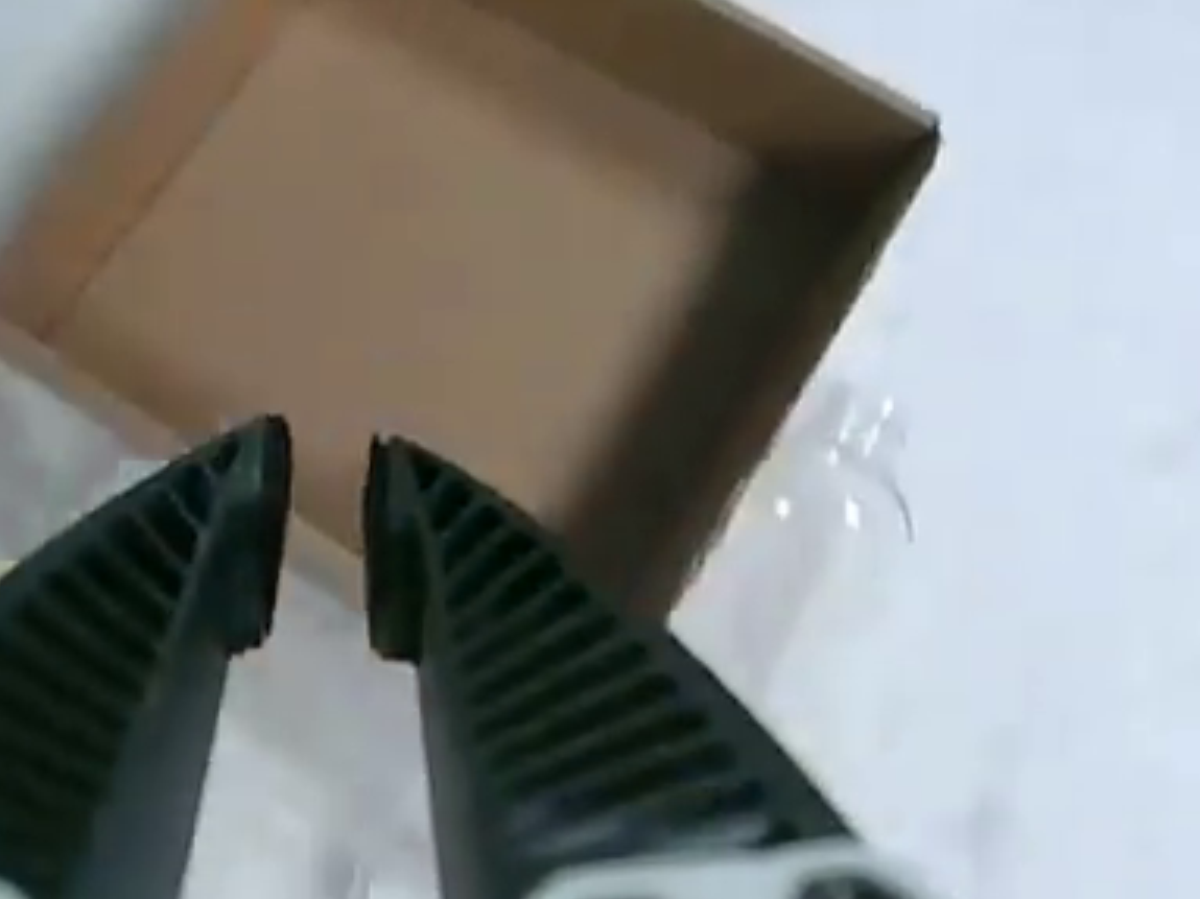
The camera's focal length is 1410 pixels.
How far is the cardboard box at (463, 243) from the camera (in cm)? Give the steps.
Actual size: about 16.9 cm
Edge pixels: (157, 60), (772, 429)
Size in the image = sqrt((772 - 157)^2 + (429 - 60)^2) = 717 px
Depth = focal length * actual size / size in the image = 1410 * 16.9 / 717 = 33.2 cm
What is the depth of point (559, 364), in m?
0.349
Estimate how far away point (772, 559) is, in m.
0.334
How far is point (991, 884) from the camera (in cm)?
31.4
